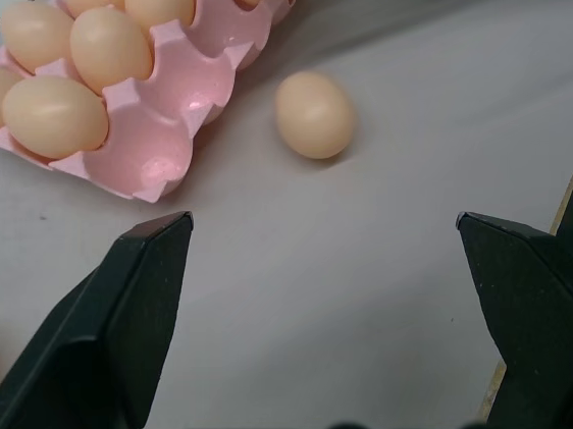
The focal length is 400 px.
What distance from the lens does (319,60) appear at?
0.779ft

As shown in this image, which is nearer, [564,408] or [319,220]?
[564,408]

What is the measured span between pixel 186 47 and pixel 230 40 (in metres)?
0.034

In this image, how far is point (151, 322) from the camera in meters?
0.072

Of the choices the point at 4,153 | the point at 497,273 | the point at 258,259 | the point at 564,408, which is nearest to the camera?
the point at 564,408

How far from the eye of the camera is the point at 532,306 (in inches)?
2.88

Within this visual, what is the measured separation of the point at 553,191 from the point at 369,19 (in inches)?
5.91

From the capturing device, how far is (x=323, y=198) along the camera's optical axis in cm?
19.0

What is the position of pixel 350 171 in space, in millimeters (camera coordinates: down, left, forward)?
(-21, -31, 196)

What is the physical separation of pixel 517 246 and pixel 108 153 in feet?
0.566

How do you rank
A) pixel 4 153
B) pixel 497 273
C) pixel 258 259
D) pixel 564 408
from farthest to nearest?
pixel 4 153 > pixel 258 259 > pixel 497 273 > pixel 564 408

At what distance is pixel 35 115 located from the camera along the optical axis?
17.4cm

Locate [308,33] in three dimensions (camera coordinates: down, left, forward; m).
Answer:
(-0.115, -0.014, 0.251)

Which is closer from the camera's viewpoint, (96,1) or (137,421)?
(137,421)

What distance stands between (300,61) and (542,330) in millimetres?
205

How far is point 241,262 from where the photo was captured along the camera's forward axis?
0.177 metres

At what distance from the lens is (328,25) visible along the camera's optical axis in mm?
252

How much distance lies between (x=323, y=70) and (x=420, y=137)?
2.77 inches

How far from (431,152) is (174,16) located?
15.5 centimetres

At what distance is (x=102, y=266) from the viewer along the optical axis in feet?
0.228

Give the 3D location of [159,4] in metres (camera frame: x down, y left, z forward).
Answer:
(-0.113, 0.068, 0.212)

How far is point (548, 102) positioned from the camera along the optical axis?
0.214 m
